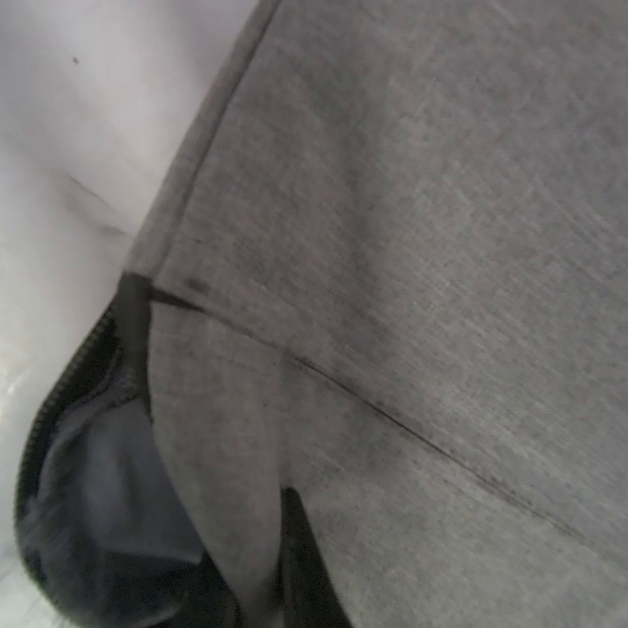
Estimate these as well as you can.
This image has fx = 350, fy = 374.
How much space is there between your fingertips and the grey fabric @ <467, 203> in inches? 4
